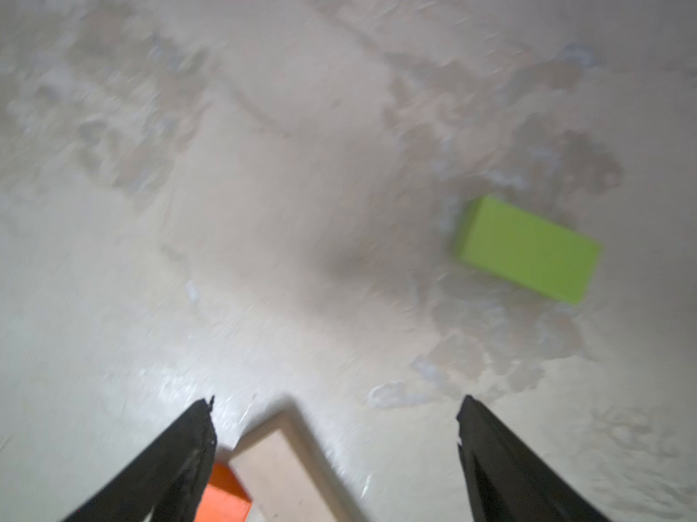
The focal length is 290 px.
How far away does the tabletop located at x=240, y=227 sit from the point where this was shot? 14.8 centimeters or so.
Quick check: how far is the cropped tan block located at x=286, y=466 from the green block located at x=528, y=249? The distance is about 15.3 centimeters.
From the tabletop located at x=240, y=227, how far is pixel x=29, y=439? Approximately 15.3 centimeters.
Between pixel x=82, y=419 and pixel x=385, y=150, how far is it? Around 20.5 centimeters.
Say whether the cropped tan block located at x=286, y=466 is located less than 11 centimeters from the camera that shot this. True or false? false
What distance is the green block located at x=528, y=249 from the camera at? 14.0 centimeters from the camera.
